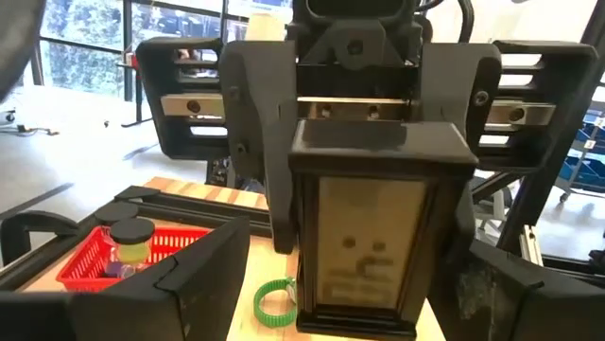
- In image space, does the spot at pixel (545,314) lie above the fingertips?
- No.
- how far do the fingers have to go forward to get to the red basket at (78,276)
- Looks like 7.6 in.
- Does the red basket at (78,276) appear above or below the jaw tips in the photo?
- The red basket at (78,276) appears below the jaw tips in the photo.
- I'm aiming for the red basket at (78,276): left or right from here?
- I'm going with left.
